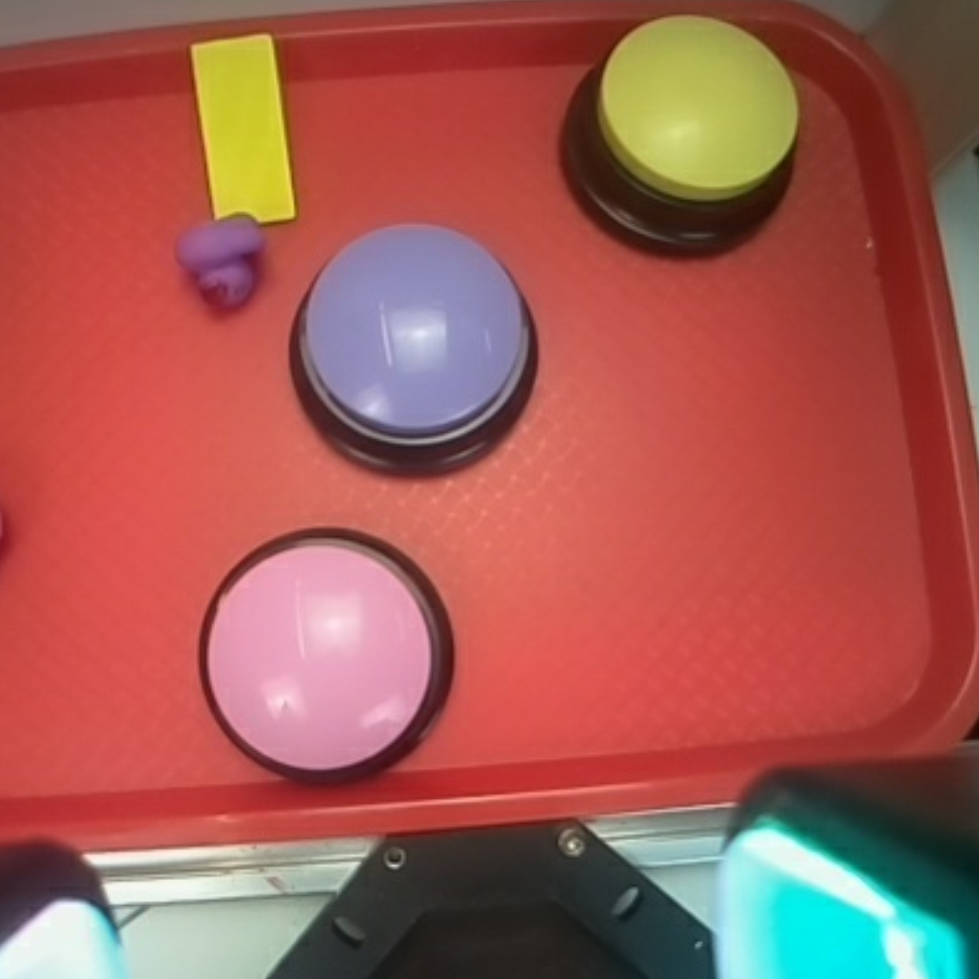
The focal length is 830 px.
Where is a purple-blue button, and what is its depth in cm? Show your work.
Location: (414, 342)
Edge pixels: (413, 225), (413, 462)
Size in the image = 462 - 225 = 237 px
Real size: about 7.9 cm
Distance = focal length * real size / size in the image = 830 * 7.9 / 237 = 27.7 cm
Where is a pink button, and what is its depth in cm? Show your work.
Location: (325, 653)
Edge pixels: (200, 655), (452, 655)
Size in the image = 452 - 200 = 252 px
Real size: about 8.1 cm
Distance = focal length * real size / size in the image = 830 * 8.1 / 252 = 26.7 cm
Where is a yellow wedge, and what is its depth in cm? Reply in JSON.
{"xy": [240, 125], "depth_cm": 29.6}
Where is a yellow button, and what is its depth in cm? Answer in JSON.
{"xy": [691, 120], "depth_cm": 27.9}
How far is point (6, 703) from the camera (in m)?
0.289
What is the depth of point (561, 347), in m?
0.303
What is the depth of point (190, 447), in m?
0.298
